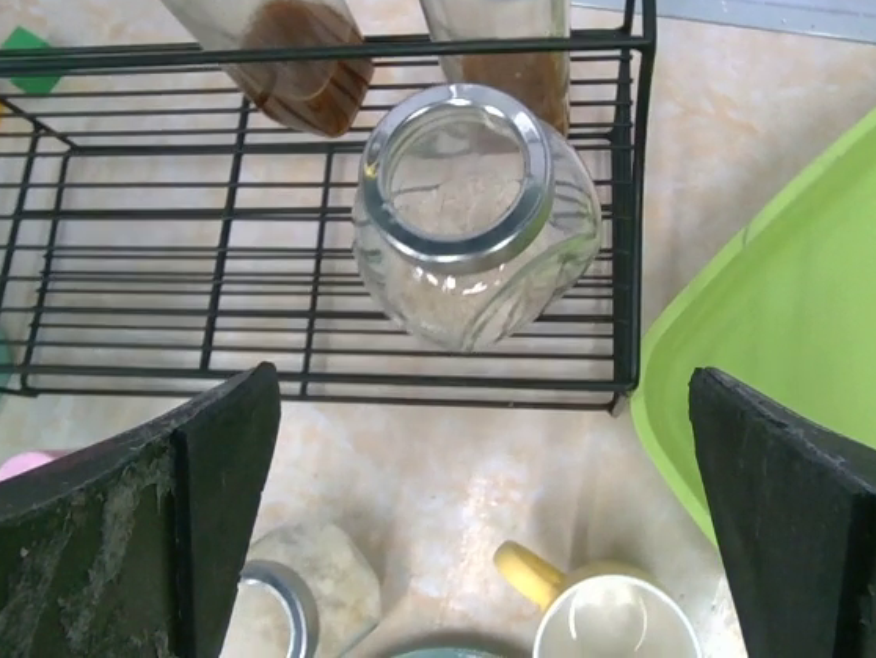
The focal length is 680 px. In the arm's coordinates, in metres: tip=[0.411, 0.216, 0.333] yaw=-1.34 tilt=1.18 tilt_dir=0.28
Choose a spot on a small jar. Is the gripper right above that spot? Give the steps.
Small jar: at (474, 211)
Where the gripper would land: (545, 462)
Gap right in the picture: about -0.012 m
Gap up in the picture: about 0.071 m
Picture right, in the arm's axes = (cos(yaw), sin(yaw)) = (cos(-1.34), sin(-1.34)) = (0.229, -0.973)
Picture up, in the arm's axes = (-sin(yaw), cos(yaw)) = (0.973, 0.229)
Move = gap right * picture right + gap up * picture up = -0.012 * (0.229, -0.973) + 0.071 * (0.973, 0.229) = (0.066, 0.028) m
Goal = tip + move = (0.411, 0.216) + (0.066, 0.028) = (0.477, 0.244) m
Length of the move = sqrt(0.066^2 + 0.028^2) = 0.072 m
Lined up (within 0.02 m)? 0.072 >= 0.02, so no
